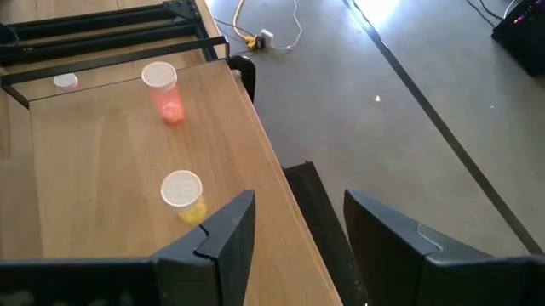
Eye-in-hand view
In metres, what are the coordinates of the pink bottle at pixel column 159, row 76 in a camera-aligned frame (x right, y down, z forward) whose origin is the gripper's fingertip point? (-0.106, -0.080, 0.112)
